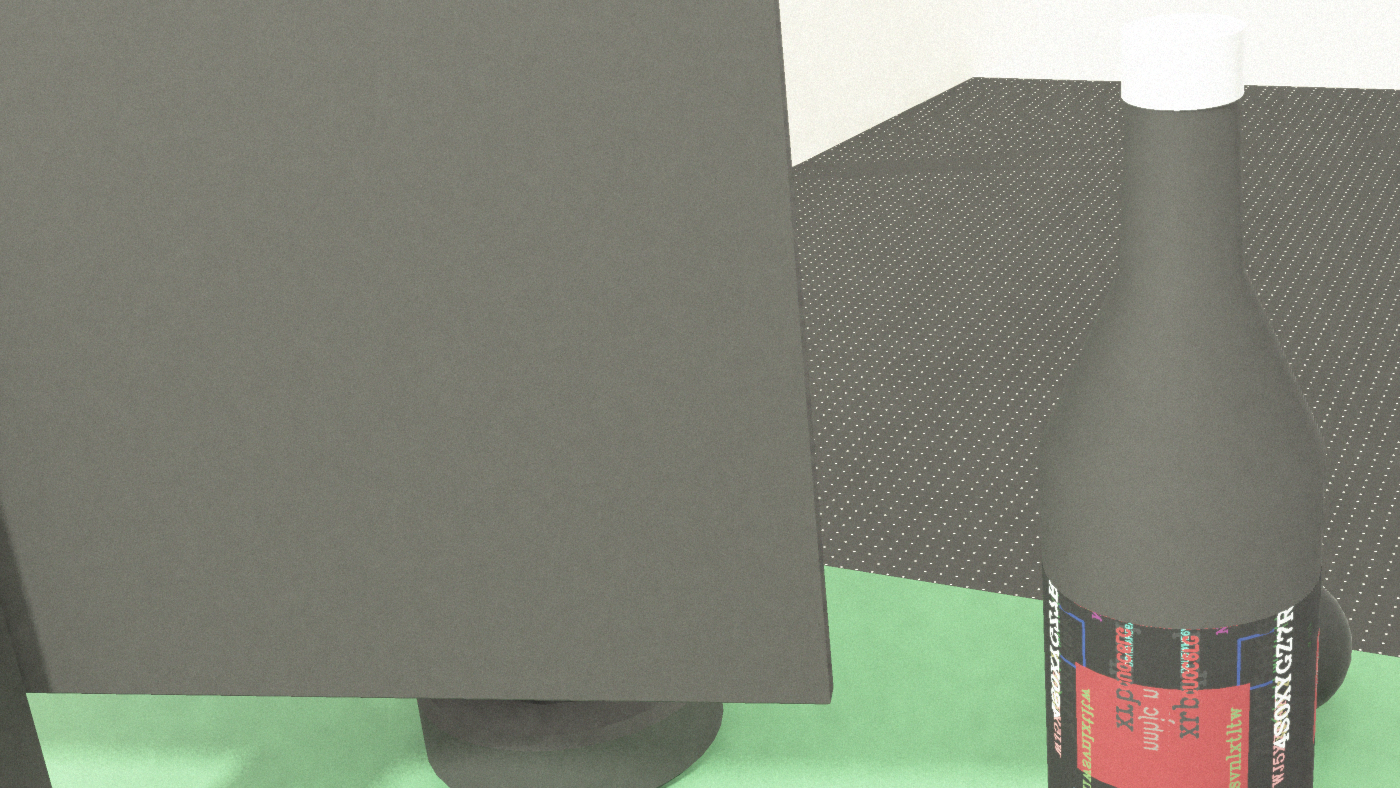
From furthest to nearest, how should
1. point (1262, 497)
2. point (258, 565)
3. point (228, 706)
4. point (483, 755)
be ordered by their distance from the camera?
point (228, 706)
point (483, 755)
point (258, 565)
point (1262, 497)

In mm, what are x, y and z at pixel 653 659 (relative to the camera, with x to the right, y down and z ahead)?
(-13, 74, 526)

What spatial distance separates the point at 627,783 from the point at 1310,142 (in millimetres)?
4113

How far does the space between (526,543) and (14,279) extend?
157mm

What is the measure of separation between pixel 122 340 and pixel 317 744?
29.2 cm

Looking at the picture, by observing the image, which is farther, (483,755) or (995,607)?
(995,607)

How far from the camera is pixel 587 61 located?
1.501 ft

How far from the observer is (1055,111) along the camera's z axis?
4912mm

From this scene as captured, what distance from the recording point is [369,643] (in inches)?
21.26

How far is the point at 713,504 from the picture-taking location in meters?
0.502

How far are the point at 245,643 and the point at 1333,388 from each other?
9.561 ft

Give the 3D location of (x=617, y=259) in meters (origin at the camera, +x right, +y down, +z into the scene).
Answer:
(-0.021, -0.034, 0.478)

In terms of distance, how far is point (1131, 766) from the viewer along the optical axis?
517mm

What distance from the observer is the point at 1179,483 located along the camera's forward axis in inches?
18.88

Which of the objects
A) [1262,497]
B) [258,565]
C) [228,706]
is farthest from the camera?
[228,706]

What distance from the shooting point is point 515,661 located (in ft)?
1.752

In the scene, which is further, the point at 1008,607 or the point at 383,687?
the point at 1008,607

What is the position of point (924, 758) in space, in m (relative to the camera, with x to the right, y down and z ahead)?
(0.085, 0.138, 0.710)

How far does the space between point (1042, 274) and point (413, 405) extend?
3421 millimetres

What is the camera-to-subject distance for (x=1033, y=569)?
8.959ft

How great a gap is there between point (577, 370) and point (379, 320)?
0.054 meters

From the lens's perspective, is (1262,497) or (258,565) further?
(258,565)

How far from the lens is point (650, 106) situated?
0.460 meters
